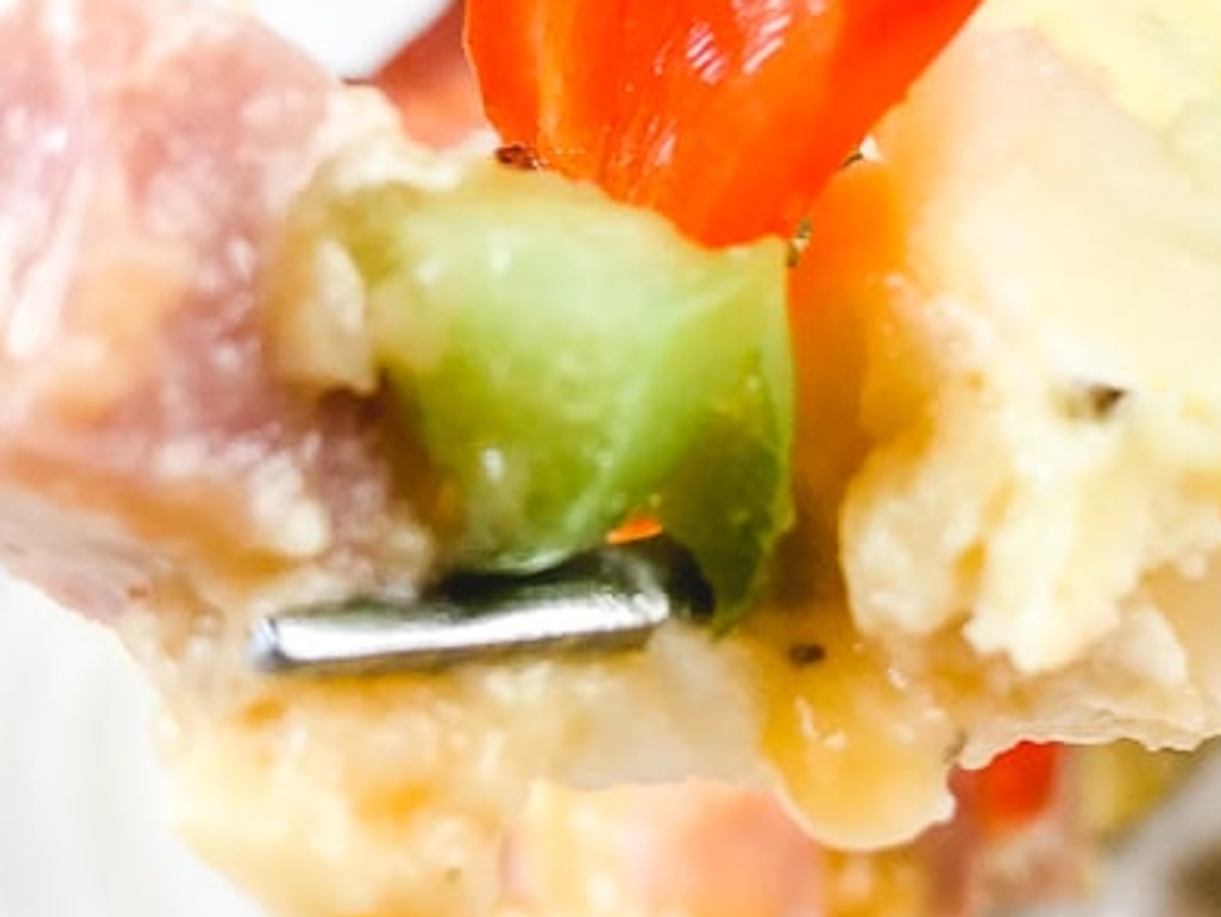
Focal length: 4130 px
Give me the depth of the pink ham piece located at <98, 299>. Roughly is fine. Write numbers in words.
Five inches.
